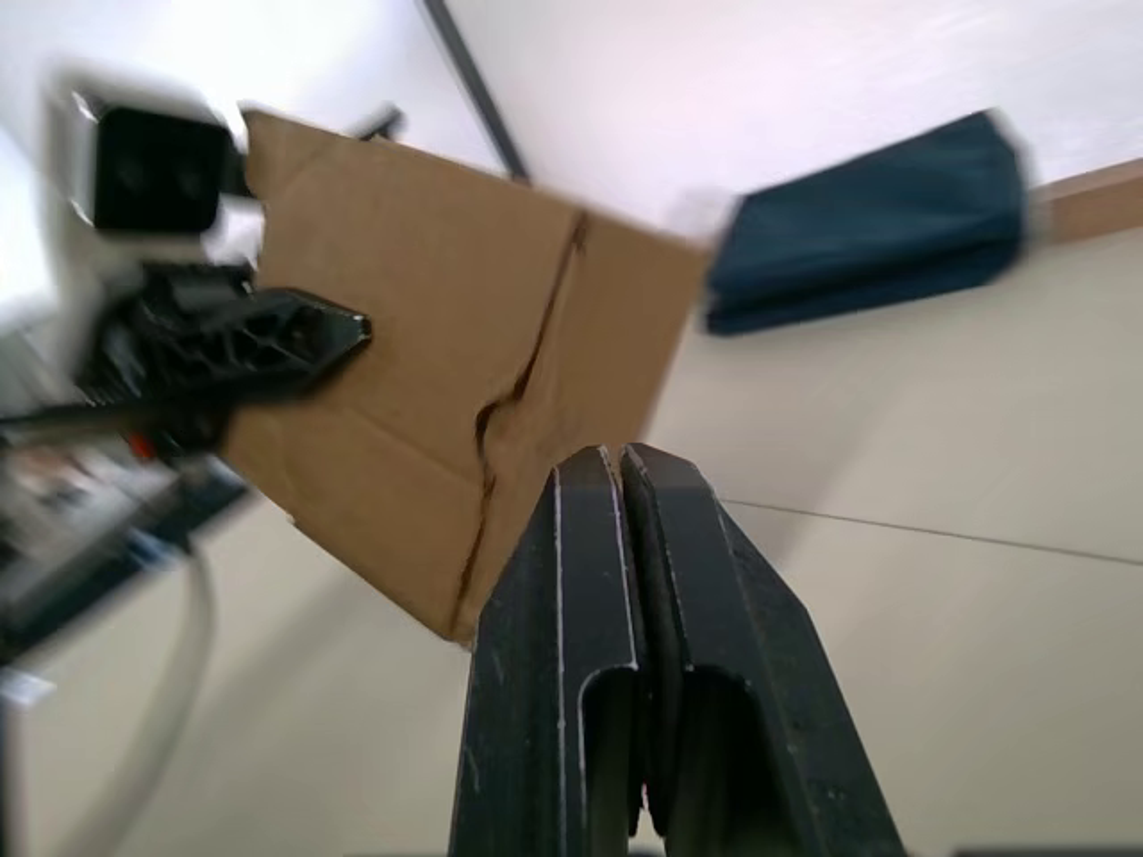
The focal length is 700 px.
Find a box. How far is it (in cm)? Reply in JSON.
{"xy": [525, 311], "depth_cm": 14.3}
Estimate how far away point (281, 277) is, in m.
0.190
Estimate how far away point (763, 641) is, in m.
0.062
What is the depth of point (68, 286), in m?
0.198
